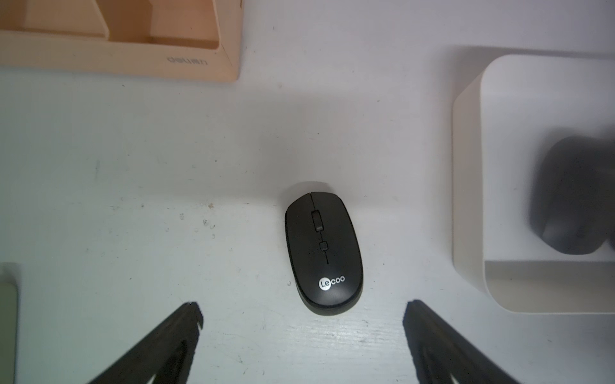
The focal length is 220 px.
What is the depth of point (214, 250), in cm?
19.7
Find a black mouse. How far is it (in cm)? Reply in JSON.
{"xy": [321, 237], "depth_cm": 17.5}
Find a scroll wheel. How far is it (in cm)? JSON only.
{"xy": [317, 219], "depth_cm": 17.8}
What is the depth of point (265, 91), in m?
0.206
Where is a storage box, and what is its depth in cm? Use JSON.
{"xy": [178, 39], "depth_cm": 19.9}
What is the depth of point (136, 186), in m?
0.198
